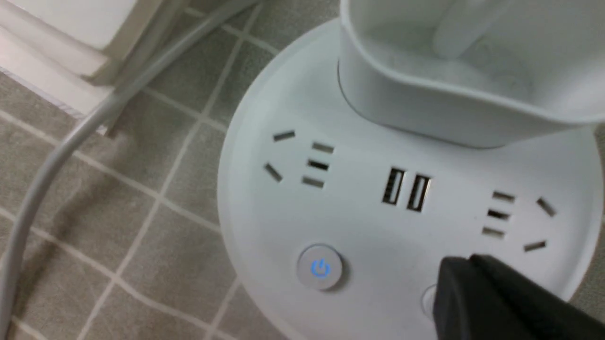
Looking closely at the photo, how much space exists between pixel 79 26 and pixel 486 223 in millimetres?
160

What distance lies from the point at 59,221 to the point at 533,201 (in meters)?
0.190

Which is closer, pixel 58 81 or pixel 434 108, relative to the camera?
pixel 434 108

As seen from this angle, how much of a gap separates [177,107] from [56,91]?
5.0cm

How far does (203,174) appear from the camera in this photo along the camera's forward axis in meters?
0.184

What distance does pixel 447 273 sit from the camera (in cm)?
11.1

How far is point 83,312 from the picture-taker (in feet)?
0.604

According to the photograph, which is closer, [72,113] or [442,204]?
[442,204]

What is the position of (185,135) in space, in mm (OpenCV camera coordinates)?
(-50, -18, 185)

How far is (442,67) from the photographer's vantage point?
6.21 inches

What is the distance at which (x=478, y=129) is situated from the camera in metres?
0.129

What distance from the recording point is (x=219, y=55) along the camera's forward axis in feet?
0.608

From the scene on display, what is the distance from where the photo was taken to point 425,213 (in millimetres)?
154

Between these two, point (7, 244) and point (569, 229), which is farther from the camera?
point (7, 244)

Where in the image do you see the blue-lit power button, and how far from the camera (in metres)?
(321,267), 0.152 metres

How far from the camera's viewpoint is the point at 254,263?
0.155 m

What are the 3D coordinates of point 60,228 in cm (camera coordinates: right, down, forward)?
(-10.4, 2.3, 18.5)

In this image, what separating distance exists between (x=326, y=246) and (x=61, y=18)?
12.5cm
